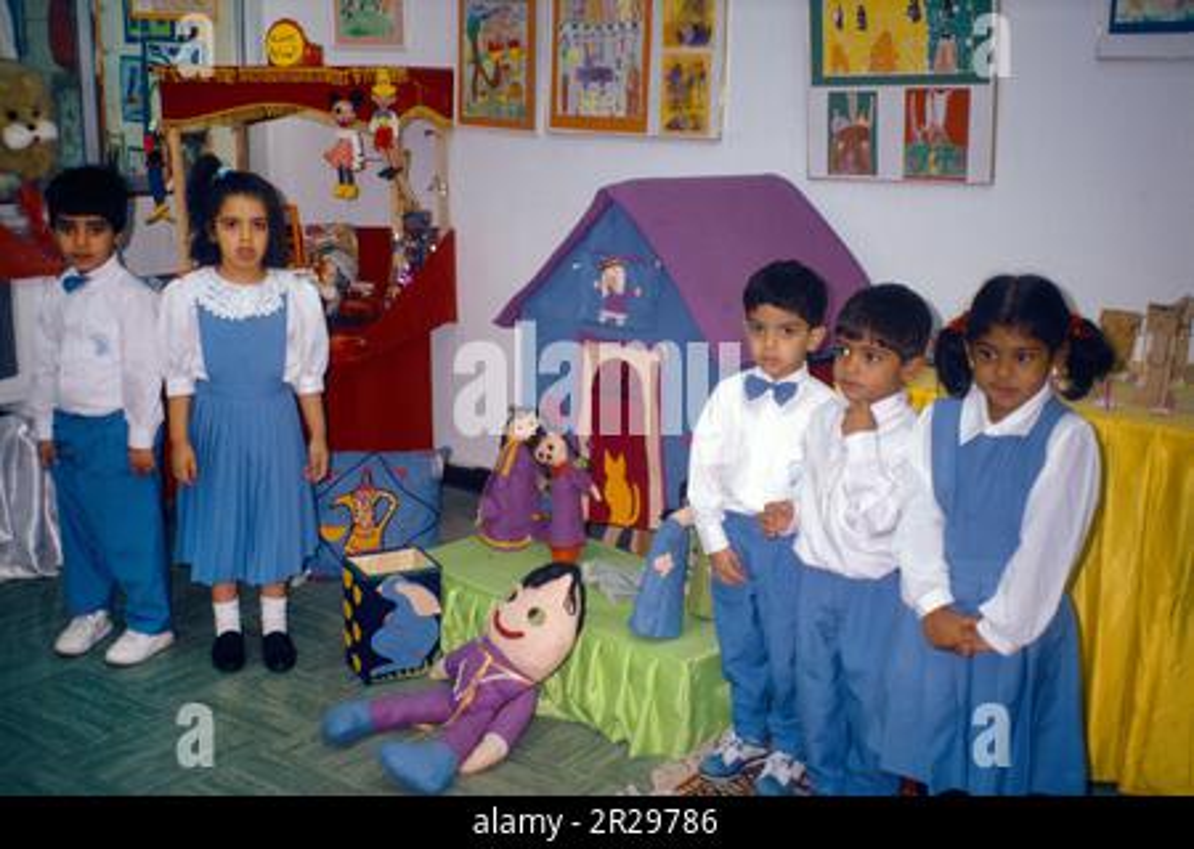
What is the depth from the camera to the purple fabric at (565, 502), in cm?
324.8
